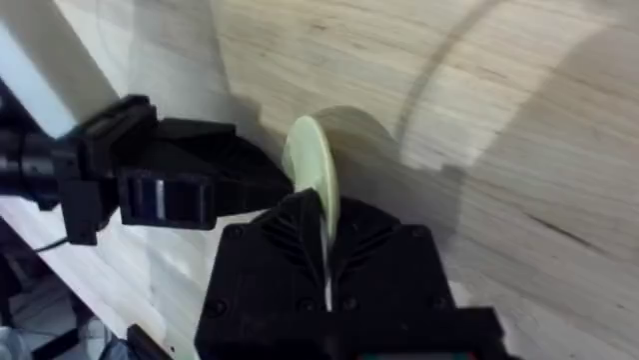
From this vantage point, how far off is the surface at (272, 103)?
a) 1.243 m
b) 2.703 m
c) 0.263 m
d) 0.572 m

c

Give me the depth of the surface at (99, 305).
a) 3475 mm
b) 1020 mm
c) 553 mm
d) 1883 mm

c

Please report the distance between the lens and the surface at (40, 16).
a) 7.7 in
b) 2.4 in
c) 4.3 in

a

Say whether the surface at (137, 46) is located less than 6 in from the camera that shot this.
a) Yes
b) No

b

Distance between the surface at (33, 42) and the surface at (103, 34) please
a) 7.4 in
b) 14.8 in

a

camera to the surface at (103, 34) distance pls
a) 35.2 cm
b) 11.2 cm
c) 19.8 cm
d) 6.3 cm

a

